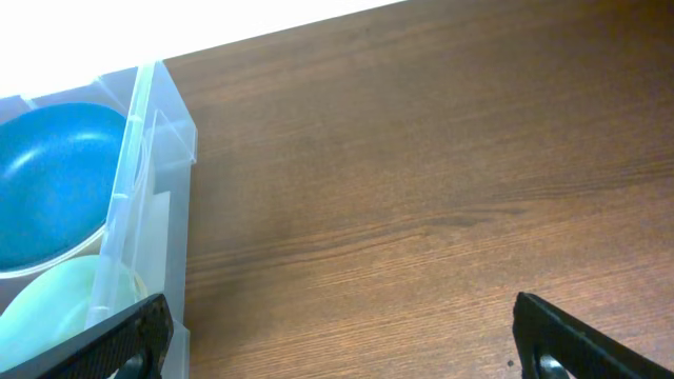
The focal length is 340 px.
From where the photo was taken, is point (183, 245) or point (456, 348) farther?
point (183, 245)

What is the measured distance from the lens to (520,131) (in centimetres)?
39.2

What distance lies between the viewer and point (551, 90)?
1.380 feet

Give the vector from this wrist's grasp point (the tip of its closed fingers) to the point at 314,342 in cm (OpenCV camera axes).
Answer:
(-1.7, 9.9, 20.0)

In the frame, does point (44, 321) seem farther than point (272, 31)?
No

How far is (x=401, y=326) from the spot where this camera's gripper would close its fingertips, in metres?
0.22

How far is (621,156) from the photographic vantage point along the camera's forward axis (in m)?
0.36

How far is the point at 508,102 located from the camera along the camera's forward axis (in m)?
0.42

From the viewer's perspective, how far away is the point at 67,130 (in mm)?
408

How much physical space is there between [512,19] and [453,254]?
398 mm

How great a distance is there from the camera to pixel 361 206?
363 millimetres

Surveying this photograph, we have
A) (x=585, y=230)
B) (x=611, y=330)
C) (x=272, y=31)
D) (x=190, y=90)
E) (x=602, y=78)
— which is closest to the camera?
(x=611, y=330)

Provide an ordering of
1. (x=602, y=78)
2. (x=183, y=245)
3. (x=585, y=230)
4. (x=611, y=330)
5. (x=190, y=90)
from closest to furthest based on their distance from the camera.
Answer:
(x=611, y=330)
(x=585, y=230)
(x=183, y=245)
(x=602, y=78)
(x=190, y=90)

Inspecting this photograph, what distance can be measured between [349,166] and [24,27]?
527 millimetres

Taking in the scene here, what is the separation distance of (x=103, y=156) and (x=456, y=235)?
16.13 inches

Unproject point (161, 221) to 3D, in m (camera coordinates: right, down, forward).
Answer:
(-0.176, 0.034, 0.348)

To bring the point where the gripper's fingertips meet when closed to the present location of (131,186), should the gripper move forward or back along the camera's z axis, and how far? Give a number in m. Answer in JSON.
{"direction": "forward", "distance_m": 0.154}

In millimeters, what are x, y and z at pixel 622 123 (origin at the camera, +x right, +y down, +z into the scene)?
(324, -72, 379)

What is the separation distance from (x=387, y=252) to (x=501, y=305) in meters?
0.11

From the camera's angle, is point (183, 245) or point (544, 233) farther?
point (183, 245)

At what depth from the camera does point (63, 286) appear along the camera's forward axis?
0.943ft

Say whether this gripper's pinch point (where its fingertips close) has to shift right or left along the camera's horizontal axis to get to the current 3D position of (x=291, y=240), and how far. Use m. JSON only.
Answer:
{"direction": "left", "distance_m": 0.044}

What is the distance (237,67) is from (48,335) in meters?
0.41

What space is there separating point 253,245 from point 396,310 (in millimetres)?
156

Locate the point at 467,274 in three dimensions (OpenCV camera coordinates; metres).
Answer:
(0.121, 0.078, 0.310)

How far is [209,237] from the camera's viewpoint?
36.8 centimetres

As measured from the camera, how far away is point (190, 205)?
39.4 centimetres
